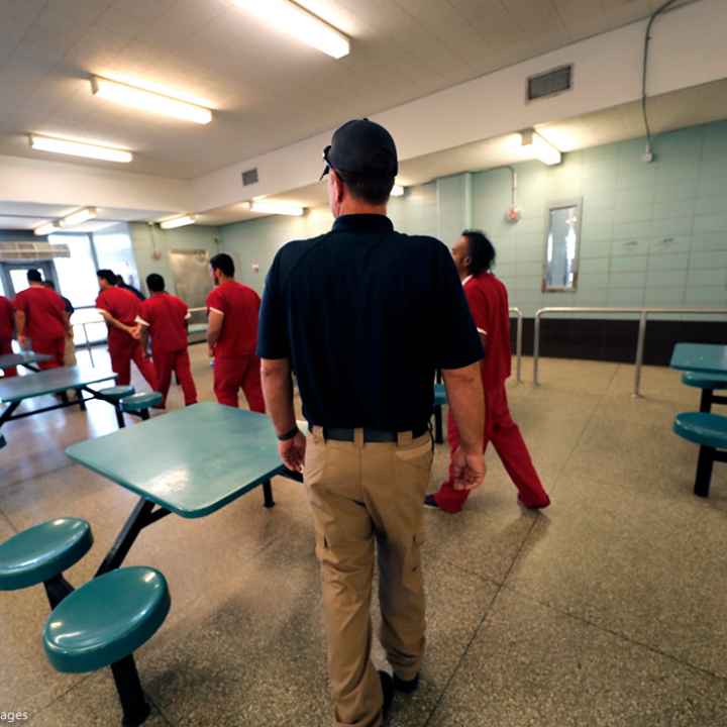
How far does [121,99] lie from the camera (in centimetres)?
396

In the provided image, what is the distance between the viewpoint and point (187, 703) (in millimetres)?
1305

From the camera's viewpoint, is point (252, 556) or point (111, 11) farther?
point (111, 11)

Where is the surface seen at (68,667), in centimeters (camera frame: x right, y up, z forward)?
(-76, -78, 98)

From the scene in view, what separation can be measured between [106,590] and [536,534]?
1918mm

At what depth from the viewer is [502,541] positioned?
1978mm

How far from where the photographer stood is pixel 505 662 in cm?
137

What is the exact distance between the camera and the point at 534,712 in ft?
3.99

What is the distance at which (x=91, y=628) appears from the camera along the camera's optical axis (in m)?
1.04

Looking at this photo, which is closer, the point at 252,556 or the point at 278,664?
the point at 278,664

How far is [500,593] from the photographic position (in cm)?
166

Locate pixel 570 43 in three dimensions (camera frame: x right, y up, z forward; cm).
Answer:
(194, 298, 357)

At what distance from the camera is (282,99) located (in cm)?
437

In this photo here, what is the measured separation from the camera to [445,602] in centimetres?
163

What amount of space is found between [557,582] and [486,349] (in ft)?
3.58

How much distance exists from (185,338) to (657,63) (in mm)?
4989

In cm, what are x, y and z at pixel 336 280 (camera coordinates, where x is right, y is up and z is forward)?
(-6, 20, 93)

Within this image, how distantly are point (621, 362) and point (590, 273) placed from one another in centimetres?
129

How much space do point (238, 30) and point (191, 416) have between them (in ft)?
10.5

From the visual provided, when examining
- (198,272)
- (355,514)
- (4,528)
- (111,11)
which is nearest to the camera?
(355,514)

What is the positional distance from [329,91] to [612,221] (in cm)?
386

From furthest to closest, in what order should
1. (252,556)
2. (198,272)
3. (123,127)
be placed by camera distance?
(198,272) → (123,127) → (252,556)

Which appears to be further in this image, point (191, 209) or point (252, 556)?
point (191, 209)
